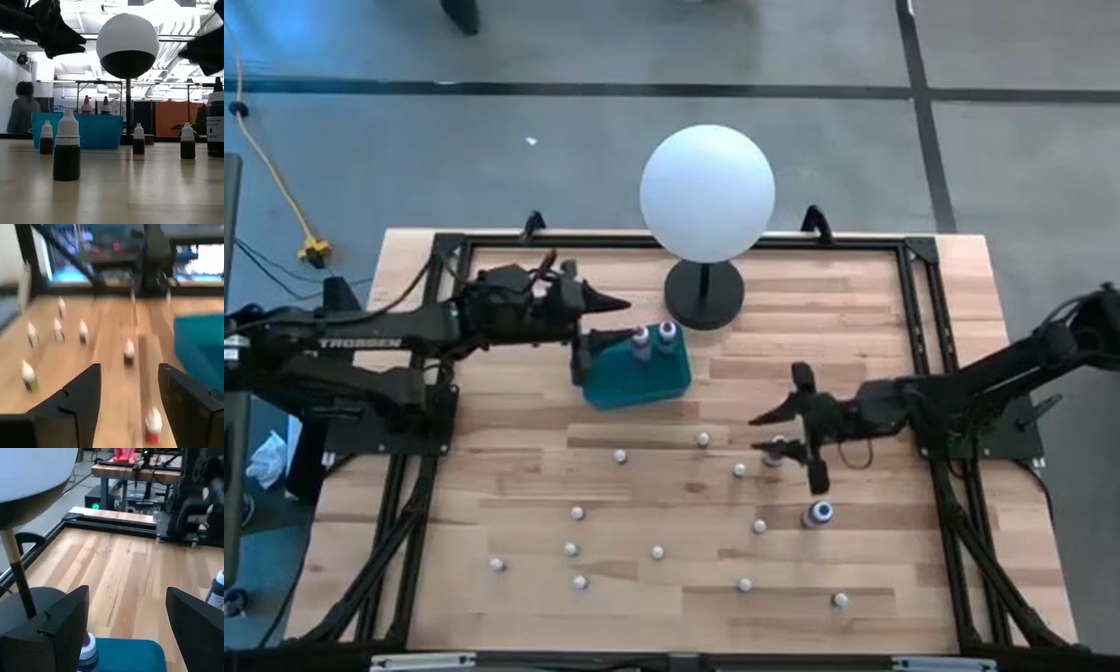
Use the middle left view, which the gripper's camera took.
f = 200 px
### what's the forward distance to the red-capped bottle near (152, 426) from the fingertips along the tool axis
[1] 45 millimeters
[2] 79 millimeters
2

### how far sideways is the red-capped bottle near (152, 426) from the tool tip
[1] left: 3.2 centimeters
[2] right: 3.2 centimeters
2

